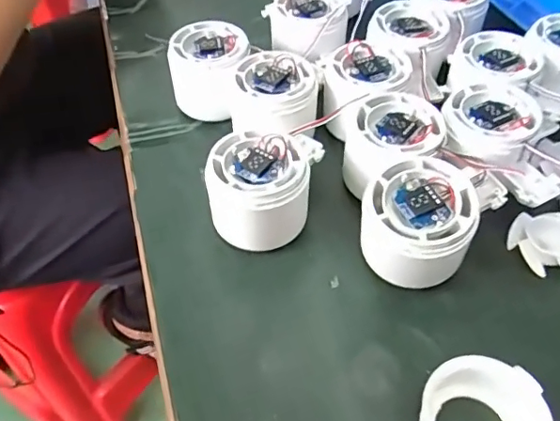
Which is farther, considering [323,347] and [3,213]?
[3,213]

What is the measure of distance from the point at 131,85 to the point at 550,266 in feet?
1.087

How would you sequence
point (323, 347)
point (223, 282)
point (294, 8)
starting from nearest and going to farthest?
point (323, 347) < point (223, 282) < point (294, 8)

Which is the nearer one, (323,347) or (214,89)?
(323,347)

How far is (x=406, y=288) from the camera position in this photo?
0.295 metres

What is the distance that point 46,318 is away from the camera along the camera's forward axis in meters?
0.701

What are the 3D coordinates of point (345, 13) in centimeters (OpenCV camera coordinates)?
(4.9, -14.9, 39.4)

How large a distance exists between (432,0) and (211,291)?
0.923 feet

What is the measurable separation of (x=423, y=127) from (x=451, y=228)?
0.082 m

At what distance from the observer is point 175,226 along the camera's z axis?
0.335 meters

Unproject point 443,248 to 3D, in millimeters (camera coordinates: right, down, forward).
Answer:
(81, 19, 260)

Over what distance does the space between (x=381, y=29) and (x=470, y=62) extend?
0.219ft

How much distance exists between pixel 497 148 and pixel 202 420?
0.222m

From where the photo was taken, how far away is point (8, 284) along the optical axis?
584 mm

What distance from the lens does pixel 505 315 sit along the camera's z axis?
0.958 feet

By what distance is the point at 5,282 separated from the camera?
1.901ft

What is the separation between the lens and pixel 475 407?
257mm

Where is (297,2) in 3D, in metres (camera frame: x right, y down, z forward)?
(0.014, -0.164, 0.412)

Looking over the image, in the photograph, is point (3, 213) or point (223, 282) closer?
point (223, 282)

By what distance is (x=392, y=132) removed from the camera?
31.3 centimetres

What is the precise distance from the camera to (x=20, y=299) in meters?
0.666

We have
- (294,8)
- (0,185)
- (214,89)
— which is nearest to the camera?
(214,89)

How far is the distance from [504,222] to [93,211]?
0.410 metres
